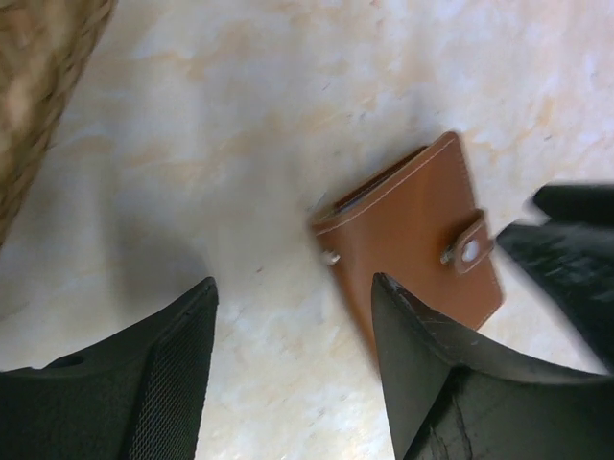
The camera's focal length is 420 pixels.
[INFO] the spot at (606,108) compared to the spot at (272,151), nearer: the spot at (272,151)
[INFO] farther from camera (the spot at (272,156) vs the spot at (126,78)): the spot at (272,156)
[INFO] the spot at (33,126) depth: 114mm
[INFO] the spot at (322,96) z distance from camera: 164mm
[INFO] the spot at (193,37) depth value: 134mm
